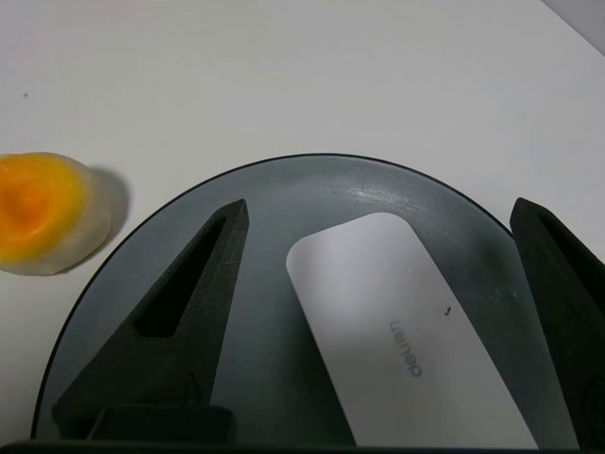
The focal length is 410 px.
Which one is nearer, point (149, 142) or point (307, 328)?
point (307, 328)

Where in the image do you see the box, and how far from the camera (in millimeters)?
(389, 328), 175 millimeters

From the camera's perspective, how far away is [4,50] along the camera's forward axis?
30.7 cm

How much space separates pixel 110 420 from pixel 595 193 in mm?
291

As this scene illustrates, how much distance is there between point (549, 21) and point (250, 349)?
35.3 centimetres

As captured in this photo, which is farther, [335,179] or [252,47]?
[252,47]

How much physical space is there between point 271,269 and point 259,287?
0.037 ft

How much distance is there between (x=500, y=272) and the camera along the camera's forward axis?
20.3cm

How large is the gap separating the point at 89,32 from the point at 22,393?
253 millimetres

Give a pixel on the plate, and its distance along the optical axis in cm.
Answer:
(327,190), 22.9 cm

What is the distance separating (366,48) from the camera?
12.48 inches

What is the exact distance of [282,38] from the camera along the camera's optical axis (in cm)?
32.2

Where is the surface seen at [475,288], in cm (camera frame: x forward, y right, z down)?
(20.5, 9.0, 3.2)

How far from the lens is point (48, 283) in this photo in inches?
8.84

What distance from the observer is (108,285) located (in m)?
0.196

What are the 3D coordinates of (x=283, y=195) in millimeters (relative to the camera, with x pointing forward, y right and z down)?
(228, -10, -17)

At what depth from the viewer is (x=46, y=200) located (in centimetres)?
20.6

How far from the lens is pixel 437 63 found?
12.18 inches

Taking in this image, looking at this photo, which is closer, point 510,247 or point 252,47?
point 510,247
